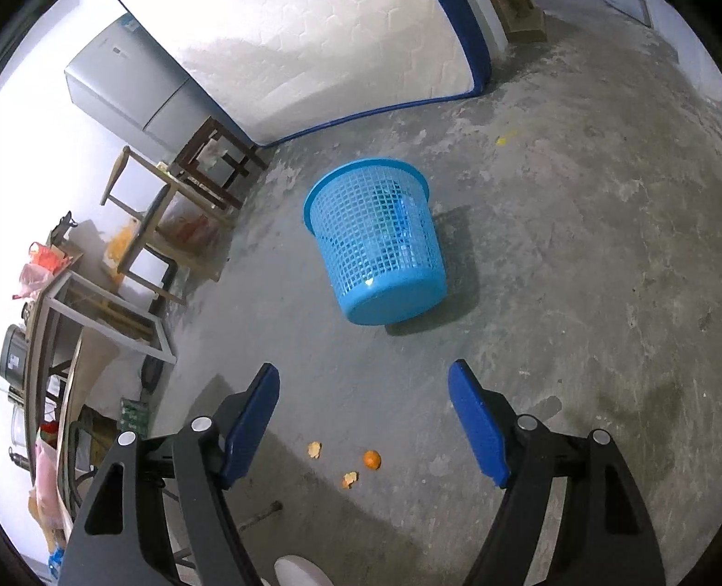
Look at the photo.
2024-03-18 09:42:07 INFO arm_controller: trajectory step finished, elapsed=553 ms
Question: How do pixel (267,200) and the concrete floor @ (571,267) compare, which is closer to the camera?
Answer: the concrete floor @ (571,267)

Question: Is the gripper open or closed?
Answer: The gripper is open.

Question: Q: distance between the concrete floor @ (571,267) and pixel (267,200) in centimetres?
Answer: 112.5 centimetres

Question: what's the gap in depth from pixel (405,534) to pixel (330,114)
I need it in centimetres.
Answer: 73.8 centimetres

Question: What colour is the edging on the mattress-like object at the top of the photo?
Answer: The edging is dark blue.

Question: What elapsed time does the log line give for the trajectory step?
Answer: 553 ms

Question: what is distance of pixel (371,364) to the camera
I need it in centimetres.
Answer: 52.0 centimetres

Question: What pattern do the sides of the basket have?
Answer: A grid of small holes

